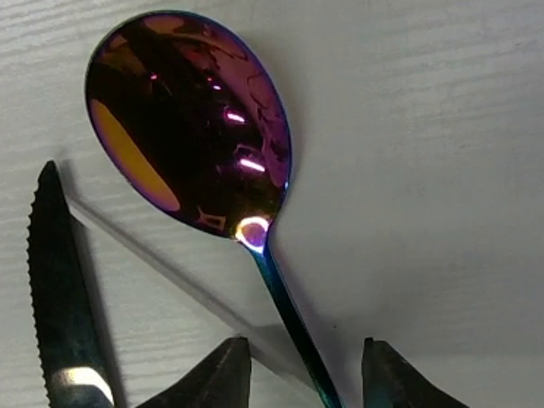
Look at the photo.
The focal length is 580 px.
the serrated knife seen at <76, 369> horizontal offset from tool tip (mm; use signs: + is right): -61
